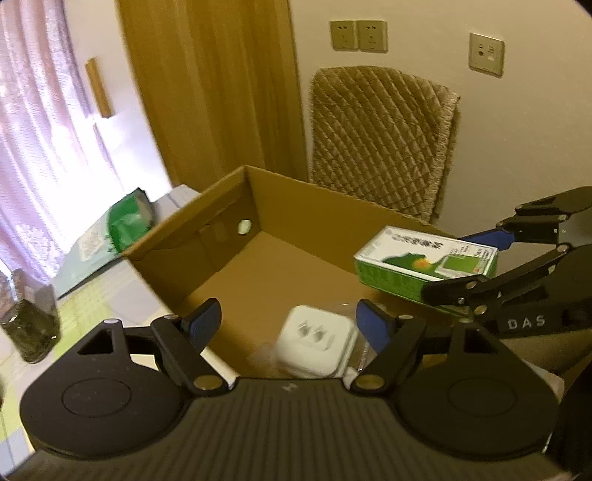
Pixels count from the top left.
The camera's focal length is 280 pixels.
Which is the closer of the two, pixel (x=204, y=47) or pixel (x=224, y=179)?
It looks like pixel (x=224, y=179) is nearer.

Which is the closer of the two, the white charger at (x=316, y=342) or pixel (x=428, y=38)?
It looks like the white charger at (x=316, y=342) is nearer.

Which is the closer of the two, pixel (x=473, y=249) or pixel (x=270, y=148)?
It looks like pixel (x=473, y=249) is nearer.

